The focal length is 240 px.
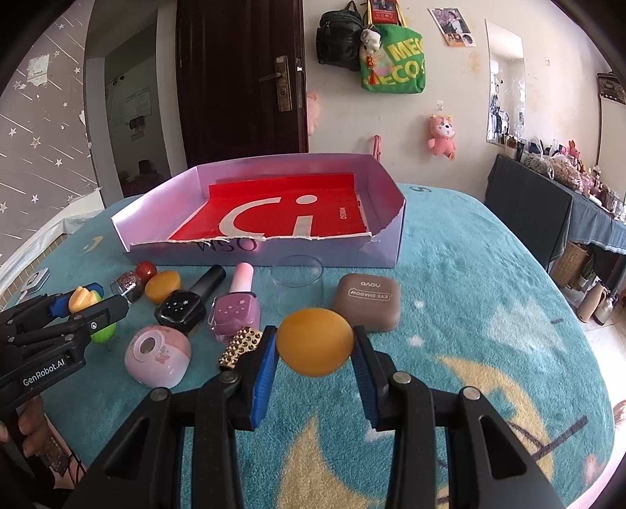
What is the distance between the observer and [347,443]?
0.100 m

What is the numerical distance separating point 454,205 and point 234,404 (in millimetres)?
413

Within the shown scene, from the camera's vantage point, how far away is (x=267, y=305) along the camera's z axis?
185 mm

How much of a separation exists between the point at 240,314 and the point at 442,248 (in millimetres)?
220

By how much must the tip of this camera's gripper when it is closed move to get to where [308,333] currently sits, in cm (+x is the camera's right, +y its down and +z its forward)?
(-0.3, -0.8, -2.0)

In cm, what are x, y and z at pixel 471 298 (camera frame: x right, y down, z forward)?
(13.7, 2.3, 17.5)

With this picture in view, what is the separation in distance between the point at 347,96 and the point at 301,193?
3.289 feet

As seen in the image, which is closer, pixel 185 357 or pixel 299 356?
pixel 299 356

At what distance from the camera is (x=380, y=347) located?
148mm

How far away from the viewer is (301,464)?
3.59 inches

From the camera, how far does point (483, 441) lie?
4.1 centimetres

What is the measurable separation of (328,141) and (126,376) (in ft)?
4.285

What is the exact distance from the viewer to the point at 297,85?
0.749 m

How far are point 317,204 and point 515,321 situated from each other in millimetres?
286

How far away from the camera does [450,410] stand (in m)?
0.061

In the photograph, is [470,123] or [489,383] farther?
[470,123]

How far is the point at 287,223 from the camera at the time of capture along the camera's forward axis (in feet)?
0.964

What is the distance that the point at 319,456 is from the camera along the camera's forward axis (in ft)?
0.310

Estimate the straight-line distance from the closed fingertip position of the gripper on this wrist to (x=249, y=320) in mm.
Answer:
48

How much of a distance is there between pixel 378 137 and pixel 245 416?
130.8 centimetres

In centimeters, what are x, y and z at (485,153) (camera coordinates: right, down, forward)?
(101.1, -69.5, 101.2)

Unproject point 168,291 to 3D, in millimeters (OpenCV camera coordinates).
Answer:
(-125, 17, 179)

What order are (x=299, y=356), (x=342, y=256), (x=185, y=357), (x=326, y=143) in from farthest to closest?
(x=326, y=143), (x=342, y=256), (x=185, y=357), (x=299, y=356)

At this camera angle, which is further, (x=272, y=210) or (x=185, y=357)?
(x=272, y=210)

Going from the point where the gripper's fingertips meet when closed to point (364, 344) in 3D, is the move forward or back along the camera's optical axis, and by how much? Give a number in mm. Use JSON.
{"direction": "back", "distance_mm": 32}

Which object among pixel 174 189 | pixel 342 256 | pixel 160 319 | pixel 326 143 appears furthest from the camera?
pixel 326 143

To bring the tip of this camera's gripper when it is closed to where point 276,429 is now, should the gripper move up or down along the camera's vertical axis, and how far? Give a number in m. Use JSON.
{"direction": "down", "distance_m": 0.048}
